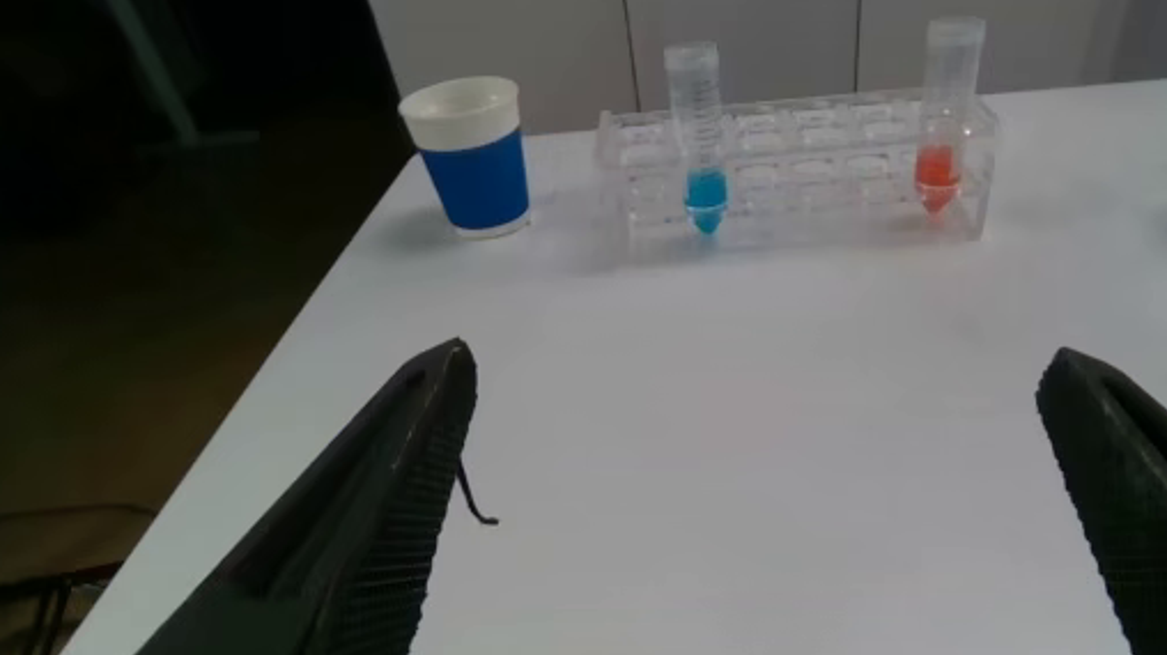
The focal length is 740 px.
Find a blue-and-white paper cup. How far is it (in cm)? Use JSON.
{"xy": [462, 120], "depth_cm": 46.6}
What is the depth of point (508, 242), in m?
0.52
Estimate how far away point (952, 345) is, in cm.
38.9
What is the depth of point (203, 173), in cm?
267.0
